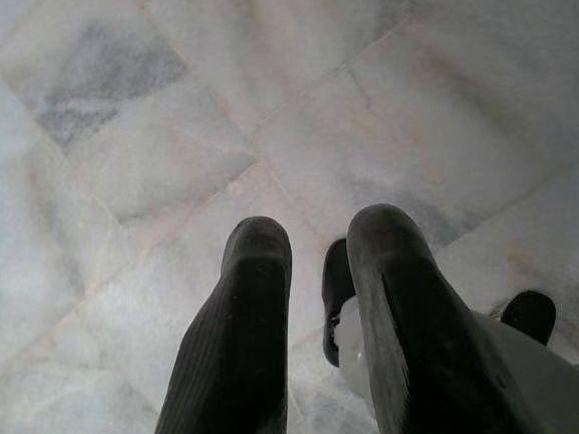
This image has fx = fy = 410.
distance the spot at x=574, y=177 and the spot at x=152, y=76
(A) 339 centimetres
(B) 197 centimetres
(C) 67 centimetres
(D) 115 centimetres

C

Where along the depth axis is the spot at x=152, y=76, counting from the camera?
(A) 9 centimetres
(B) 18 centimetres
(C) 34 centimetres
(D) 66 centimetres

D

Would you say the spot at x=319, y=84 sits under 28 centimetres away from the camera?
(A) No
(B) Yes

A

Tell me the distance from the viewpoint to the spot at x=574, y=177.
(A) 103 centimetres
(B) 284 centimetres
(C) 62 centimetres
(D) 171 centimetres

C

